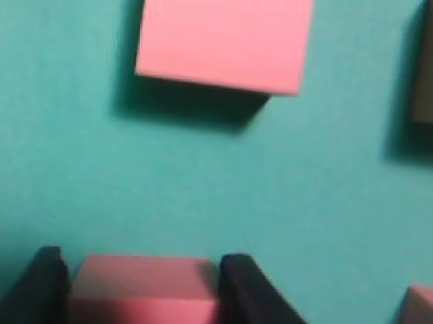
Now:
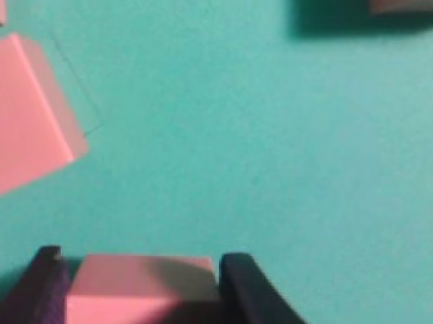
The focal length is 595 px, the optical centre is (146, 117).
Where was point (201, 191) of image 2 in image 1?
out of view
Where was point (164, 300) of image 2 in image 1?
moved
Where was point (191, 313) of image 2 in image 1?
moved
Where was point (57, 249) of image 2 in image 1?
on the gripper
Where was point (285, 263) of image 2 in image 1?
out of view
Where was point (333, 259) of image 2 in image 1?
out of view
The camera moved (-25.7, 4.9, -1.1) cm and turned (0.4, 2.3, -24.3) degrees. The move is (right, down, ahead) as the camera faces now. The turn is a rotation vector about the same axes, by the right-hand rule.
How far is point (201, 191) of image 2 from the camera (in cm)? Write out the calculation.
Same point in image 1: out of view, so can't triangulate
Depth by eye ≈ 15.5 cm
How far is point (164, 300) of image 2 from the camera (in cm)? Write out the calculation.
Same point in image 1: it moved, so can't triangulate
Depth by eye ≈ 10.8 cm
